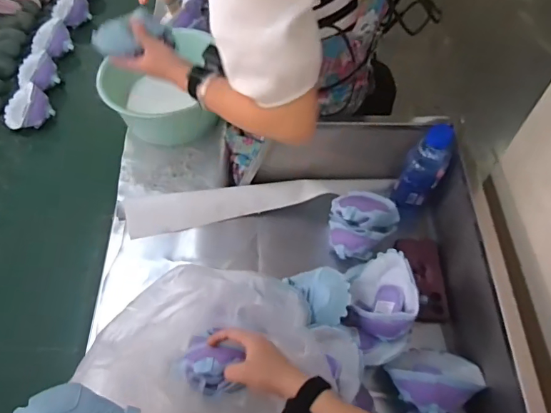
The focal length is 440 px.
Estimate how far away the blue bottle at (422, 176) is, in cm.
80.9
